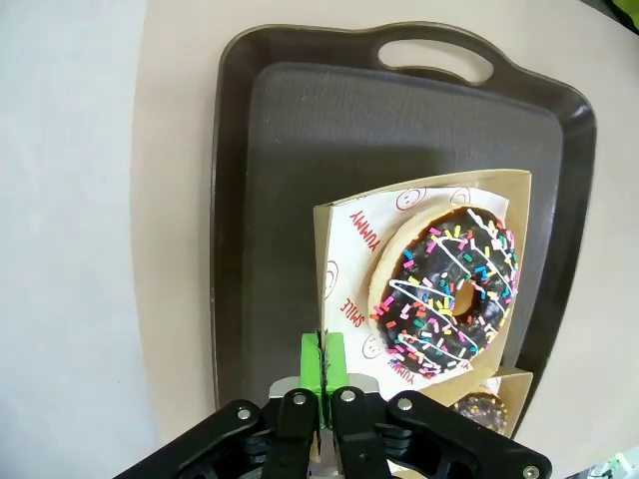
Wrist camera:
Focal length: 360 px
Q1. What's the camera depth reading for the point at (x=95, y=209), in cm? Round it.
A1. 25 cm.

Q2. How far from the point at (x=608, y=355) is the point at (x=341, y=401), in cm? Round it.
A2. 40 cm.

Q3. What distance separates the point at (x=608, y=355) from the camera, in cm? Round it.
A3. 31 cm.

Q4. What distance is the point at (x=341, y=401) from the camera at, in cm? Round it.
A4. 10 cm.

Q5. is the camera less than 50 cm away from the point at (x=235, y=312)
A5. Yes.

Q6. Is the separation between the point at (x=479, y=38) and the camera under 50 cm?
A6. Yes.

Q7. Looking at this photo, is the point at (x=117, y=368) or the point at (x=522, y=116) farther from where the picture was taken?
A7. The point at (x=117, y=368).

